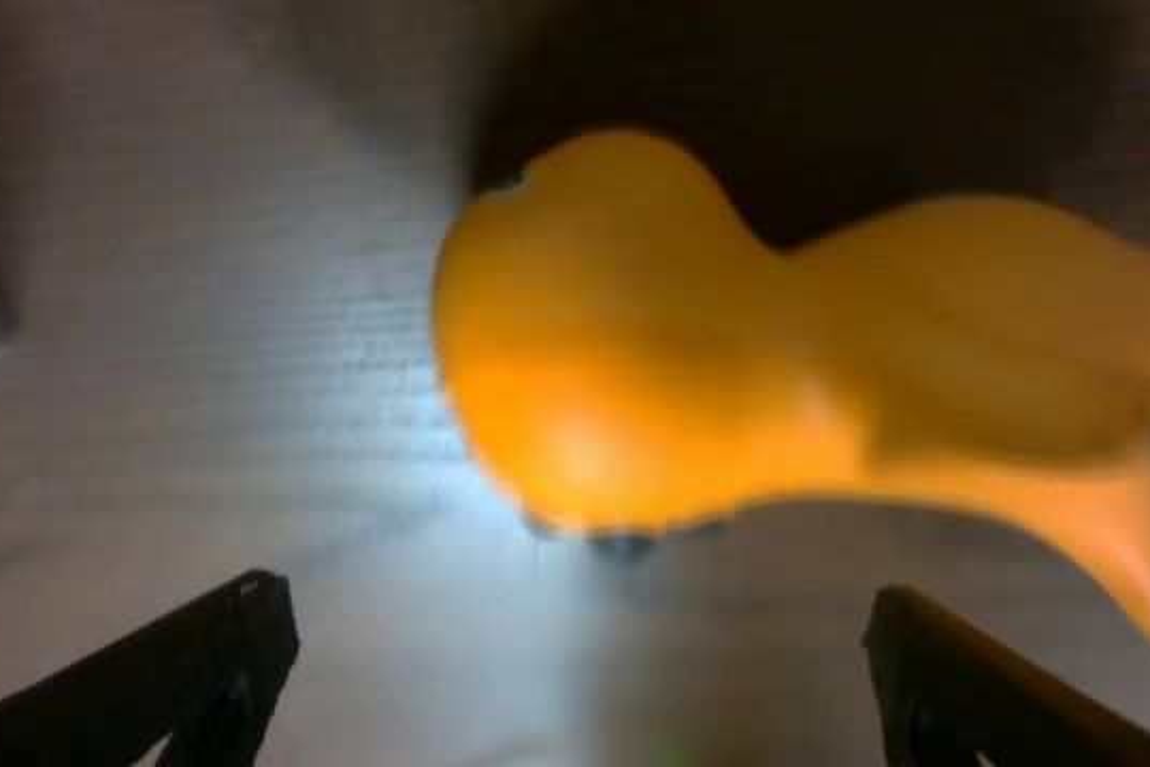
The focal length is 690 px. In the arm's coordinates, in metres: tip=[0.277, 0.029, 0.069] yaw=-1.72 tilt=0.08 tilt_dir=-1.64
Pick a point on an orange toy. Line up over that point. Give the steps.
Orange toy: pixel (948, 363)
Going straight down, the gripper lands at: (562, 525)
Error right in the image ≈ 0.060 m
Error up in the image ≈ 0.029 m
Image right, in the arm's axes = (cos(yaw), sin(yaw)) = (cos(-1.72), sin(-1.72)) = (-0.149, -0.989)
Image up, in the arm's axes = (-sin(yaw), cos(yaw)) = (0.989, -0.149)
Move = error right × image right + error up × image up = 0.060 × (-0.149, -0.989) + 0.029 × (0.989, -0.149) = (0.020, -0.064) m
Goal = tip + move = (0.277, 0.029) + (0.020, -0.064) = (0.297, -0.035) m
Length of the move = √(0.020² + (-0.064)²) = 0.067 m
Lined up before the move (within 0.02 m)? 0.067 ≥ 0.02, so no
